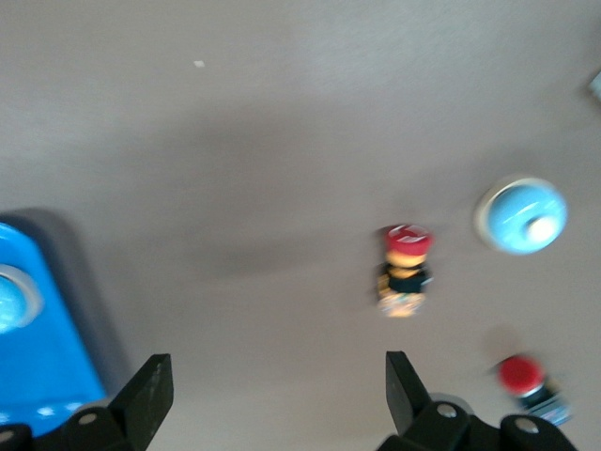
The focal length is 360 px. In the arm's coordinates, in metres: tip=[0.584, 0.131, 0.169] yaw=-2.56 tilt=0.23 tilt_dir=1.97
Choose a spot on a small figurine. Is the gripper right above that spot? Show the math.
Small figurine: at (404, 279)
Going straight down, the gripper lands at: (296, 227)
Gap right in the picture ≈ 0.093 m
Gap up in the picture ≈ -0.040 m
Picture right, in the arm's axes = (cos(yaw), sin(yaw)) = (cos(-2.56), sin(-2.56)) = (-0.836, -0.549)
Picture up, in the arm's axes = (-sin(yaw), cos(yaw)) = (0.549, -0.836)
Move = gap right * picture right + gap up * picture up = 0.093 * (-0.836, -0.549) + (-0.040) * (0.549, -0.836) = (-0.100, -0.018) m
Target = tip + move = (0.584, 0.131) + (-0.100, -0.018) = (0.484, 0.113) m
Distance to move = sqrt((-0.100)^2 + (-0.018)^2) = 0.102 m
Lined up (within 0.02 m)? 0.102 >= 0.02, so no
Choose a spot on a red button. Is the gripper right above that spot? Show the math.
Red button: at (520, 373)
Going straight down, the gripper lands at: (296, 227)
Gap right in the picture ≈ 0.220 m
Gap up in the picture ≈ -0.149 m
Picture right, in the arm's axes = (cos(yaw), sin(yaw)) = (cos(-2.56), sin(-2.56)) = (-0.836, -0.549)
Picture up, in the arm's axes = (-sin(yaw), cos(yaw)) = (0.549, -0.836)
Move = gap right * picture right + gap up * picture up = 0.220 * (-0.836, -0.549) + (-0.149) * (0.549, -0.836) = (-0.266, 0.004) m
Target = tip + move = (0.584, 0.131) + (-0.266, 0.004) = (0.318, 0.135) m
Distance to move = sqrt((-0.266)^2 + 0.004^2) = 0.266 m
Lined up (within 0.02 m)? 0.266 >= 0.02, so no
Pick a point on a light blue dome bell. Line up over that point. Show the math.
Light blue dome bell: at (522, 213)
Going straight down, the gripper lands at: (296, 227)
Gap right in the picture ≈ 0.180 m
Gap up in the picture ≈ 0.023 m
Picture right, in the arm's axes = (cos(yaw), sin(yaw)) = (cos(-2.56), sin(-2.56)) = (-0.836, -0.549)
Picture up, in the arm's axes = (-sin(yaw), cos(yaw)) = (0.549, -0.836)
Move = gap right * picture right + gap up * picture up = 0.180 * (-0.836, -0.549) + 0.023 * (0.549, -0.836) = (-0.138, -0.118) m
Target = tip + move = (0.584, 0.131) + (-0.138, -0.118) = (0.446, 0.013) m
Distance to move = sqrt((-0.138)^2 + (-0.118)^2) = 0.182 m
Lined up before moving (within 0.02 m)? 0.182 >= 0.02, so no
